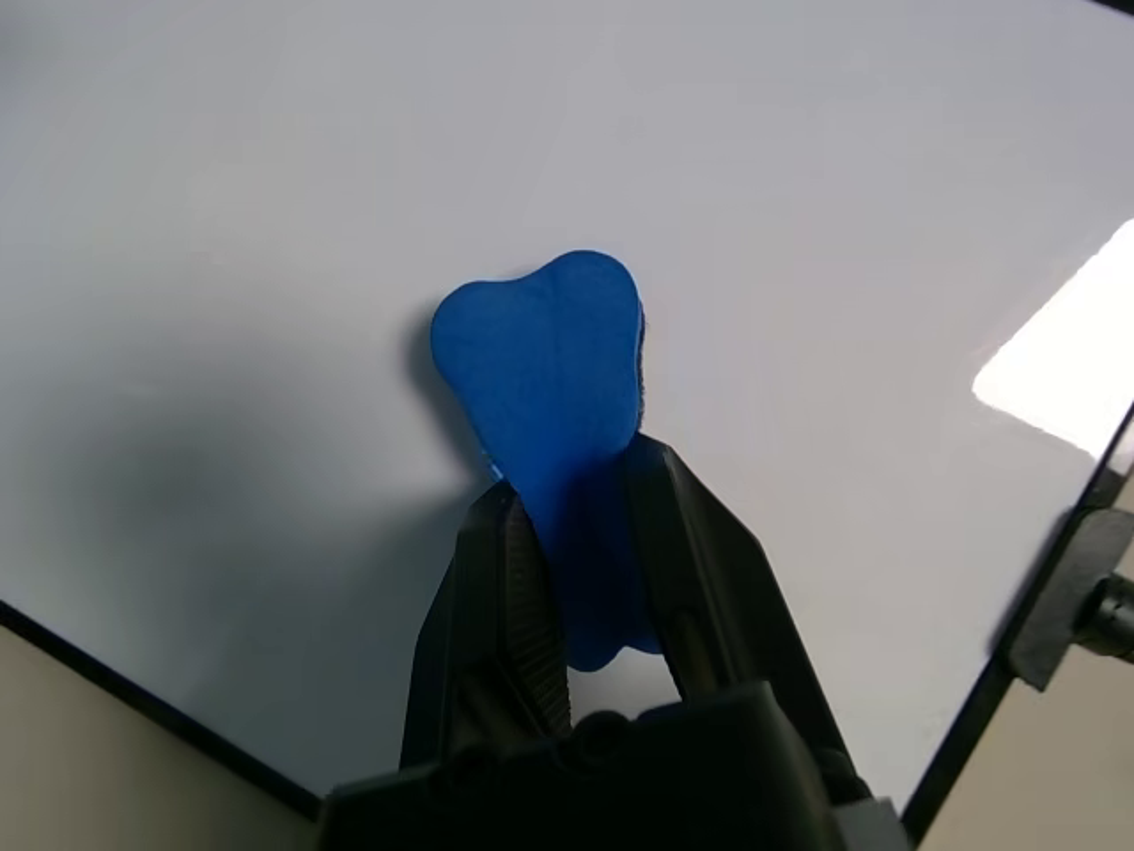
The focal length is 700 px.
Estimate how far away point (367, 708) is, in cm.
16.1
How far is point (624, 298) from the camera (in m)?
0.131
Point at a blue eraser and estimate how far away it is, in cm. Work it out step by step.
Position in the image: (546, 364)
Opposite edges: (520, 277), (635, 648)
Size in the image = sqrt((635 - 520)**2 + (648 - 277)**2) = 388 px
Real size ~ 7.3 cm
Distance = focal length * real size / size in the image = 700 * 7.3 / 388 = 13.2 cm
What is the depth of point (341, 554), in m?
0.162
